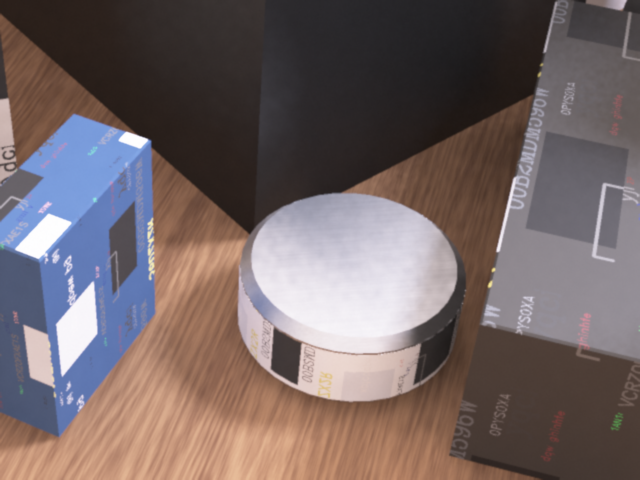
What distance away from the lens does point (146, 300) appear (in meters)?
0.471

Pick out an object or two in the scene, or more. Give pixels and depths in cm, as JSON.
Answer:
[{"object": "can", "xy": [350, 297], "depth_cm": 45.0}]

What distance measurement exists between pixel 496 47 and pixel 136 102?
6.44 inches

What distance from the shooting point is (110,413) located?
44.8cm

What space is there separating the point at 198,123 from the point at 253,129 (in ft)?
0.133

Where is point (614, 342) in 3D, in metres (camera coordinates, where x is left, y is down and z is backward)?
(-0.093, 0.032, -0.395)

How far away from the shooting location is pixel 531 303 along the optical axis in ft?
1.328

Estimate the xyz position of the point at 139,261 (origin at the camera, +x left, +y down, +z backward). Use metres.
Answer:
(0.065, 0.008, -0.452)

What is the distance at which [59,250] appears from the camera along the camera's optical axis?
0.389 meters

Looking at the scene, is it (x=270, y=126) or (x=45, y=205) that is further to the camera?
(x=270, y=126)

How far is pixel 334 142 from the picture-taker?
0.520 m

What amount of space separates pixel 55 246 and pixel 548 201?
0.174 m

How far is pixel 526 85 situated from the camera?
0.601 metres

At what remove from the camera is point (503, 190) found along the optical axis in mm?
555

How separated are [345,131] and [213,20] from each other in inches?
3.12

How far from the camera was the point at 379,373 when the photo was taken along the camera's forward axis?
44.5 cm

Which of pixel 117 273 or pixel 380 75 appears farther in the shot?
pixel 380 75

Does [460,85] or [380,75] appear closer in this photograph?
[380,75]
